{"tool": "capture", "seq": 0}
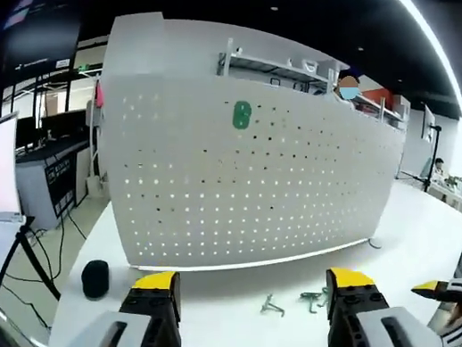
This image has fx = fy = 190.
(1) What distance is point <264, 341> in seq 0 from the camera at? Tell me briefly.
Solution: Roughly 21.1 cm.
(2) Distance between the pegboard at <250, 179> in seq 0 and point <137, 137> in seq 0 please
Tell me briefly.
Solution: I'd say 19.9 cm.
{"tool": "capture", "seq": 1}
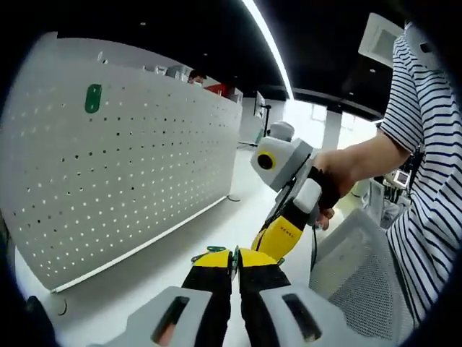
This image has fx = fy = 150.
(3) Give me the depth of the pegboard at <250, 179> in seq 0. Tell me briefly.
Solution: Approximately 32.0 cm.
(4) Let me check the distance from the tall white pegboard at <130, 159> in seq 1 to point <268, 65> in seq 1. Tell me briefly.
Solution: It's about 391.4 cm.
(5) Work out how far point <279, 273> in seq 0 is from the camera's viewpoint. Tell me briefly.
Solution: About 36.8 cm.
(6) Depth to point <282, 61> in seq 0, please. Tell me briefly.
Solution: Approximately 262.0 cm.
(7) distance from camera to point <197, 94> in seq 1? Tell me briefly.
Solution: Maybe 32.5 cm.
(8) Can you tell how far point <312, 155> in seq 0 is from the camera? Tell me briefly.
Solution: Estimated at 32.9 cm.
